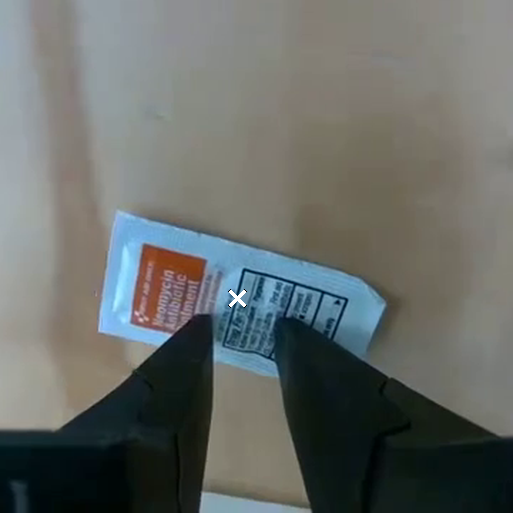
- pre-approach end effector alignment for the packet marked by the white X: Left: 0.5 centimetres; up: 1.3 centimetres
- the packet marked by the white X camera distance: 10.0 centimetres
